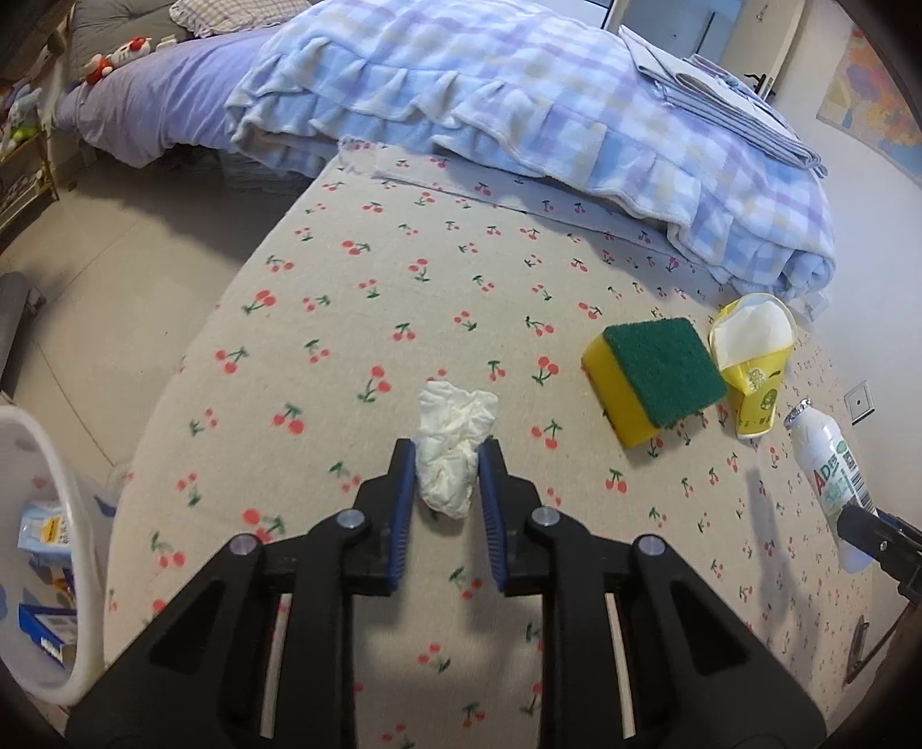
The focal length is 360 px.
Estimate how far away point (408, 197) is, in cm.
23.7
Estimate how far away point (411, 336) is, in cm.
17.1
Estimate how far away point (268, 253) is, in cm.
18.1
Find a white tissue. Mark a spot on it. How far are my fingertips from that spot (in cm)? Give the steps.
Where the fingertips would meet: at (446, 455), depth: about 13.1 cm
White tissue: at (456, 419), depth: about 12.3 cm
Forward = object depth - fingertip depth = 12.3 - 13.1 = -0.8 cm
Right of the fingertips: about 0.3 cm
Down from the fingertips: about -1.5 cm
Total distance = sqrt(forward^2 + right^2 + down^2) = sqrt((-0.8)^2 + 0.3^2 + (-1.5)^2) = 1.7 cm
